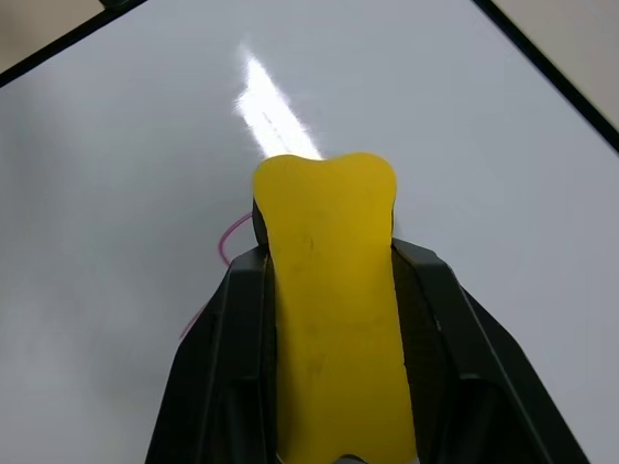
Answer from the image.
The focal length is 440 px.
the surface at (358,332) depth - 86 millimeters
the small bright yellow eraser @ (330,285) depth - 89 millimeters
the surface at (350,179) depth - 102 millimeters
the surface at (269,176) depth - 101 millimeters
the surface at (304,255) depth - 92 millimeters
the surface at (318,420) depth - 80 millimeters
